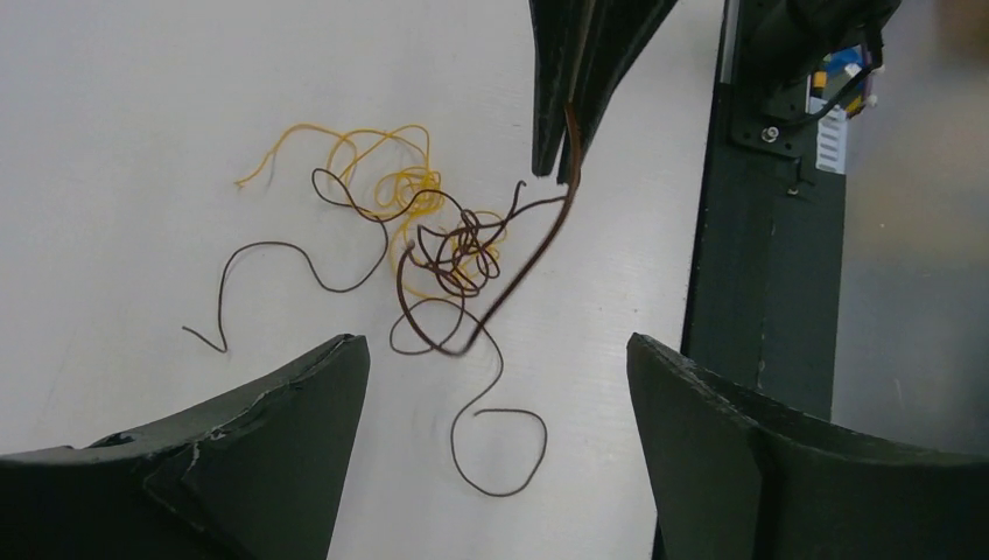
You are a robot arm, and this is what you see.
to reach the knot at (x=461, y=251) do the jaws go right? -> no
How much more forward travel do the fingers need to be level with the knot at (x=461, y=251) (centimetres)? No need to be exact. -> approximately 20 centimetres
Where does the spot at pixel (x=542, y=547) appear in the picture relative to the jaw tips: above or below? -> below
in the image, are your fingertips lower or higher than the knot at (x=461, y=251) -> lower
